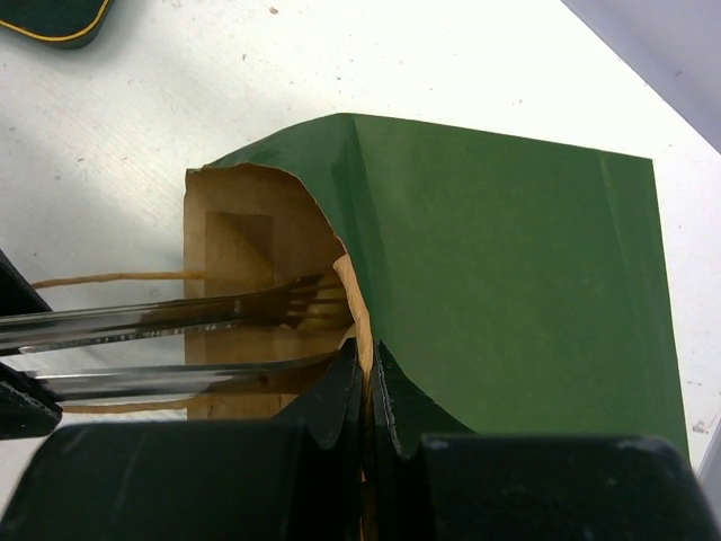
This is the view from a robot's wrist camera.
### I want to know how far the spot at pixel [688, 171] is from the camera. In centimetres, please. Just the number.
43.3

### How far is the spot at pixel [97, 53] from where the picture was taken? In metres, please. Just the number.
0.308

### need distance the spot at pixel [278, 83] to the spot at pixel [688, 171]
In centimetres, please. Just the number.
40.0

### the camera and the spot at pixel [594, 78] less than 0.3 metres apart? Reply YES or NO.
NO

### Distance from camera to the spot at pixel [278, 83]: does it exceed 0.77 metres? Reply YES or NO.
NO

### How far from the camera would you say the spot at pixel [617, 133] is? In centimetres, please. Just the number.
41.6

